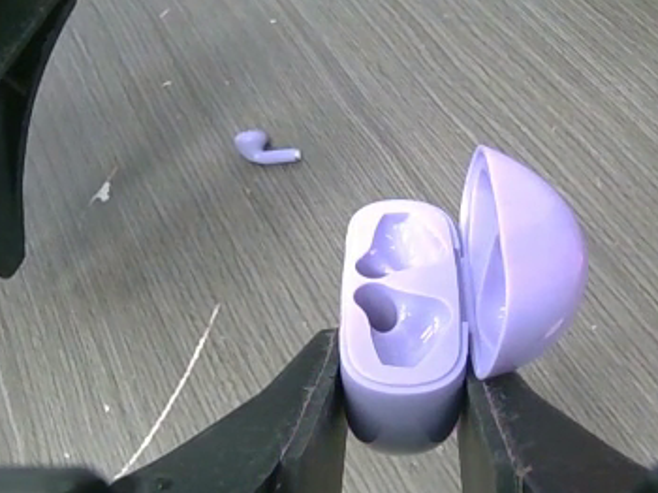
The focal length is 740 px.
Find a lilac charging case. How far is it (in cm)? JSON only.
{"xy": [442, 298], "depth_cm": 12.3}
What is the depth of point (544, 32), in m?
0.357
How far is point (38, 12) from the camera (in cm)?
24.1
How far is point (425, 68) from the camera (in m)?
0.359
